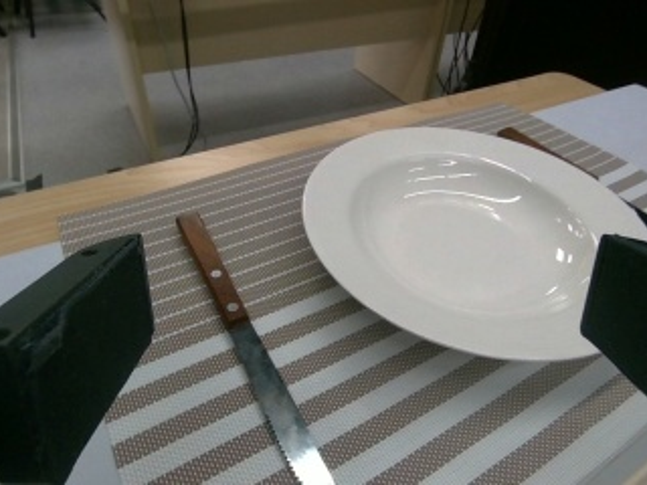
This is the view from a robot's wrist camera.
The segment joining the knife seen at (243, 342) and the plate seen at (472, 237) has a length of 17.4 cm.
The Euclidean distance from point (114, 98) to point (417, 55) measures 139.5 cm.
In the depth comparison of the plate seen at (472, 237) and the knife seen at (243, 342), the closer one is the knife.
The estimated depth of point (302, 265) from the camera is 28.3 cm.
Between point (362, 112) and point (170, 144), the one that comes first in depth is point (170, 144).
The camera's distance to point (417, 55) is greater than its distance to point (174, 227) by 164.1 cm.
